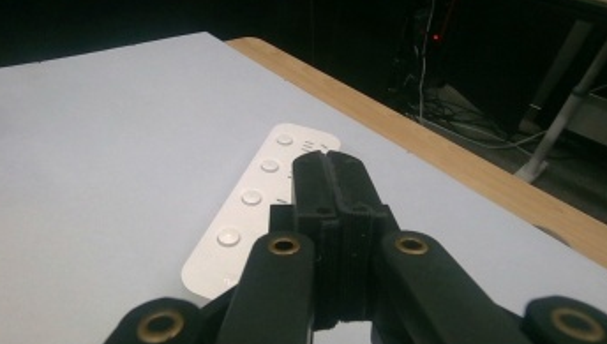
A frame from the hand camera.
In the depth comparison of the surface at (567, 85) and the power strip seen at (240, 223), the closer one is the power strip seen at (240, 223).
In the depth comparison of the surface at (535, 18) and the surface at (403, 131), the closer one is the surface at (403, 131).
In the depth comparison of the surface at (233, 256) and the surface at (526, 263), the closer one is the surface at (233, 256).
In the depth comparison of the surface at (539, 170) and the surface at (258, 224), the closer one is the surface at (258, 224).
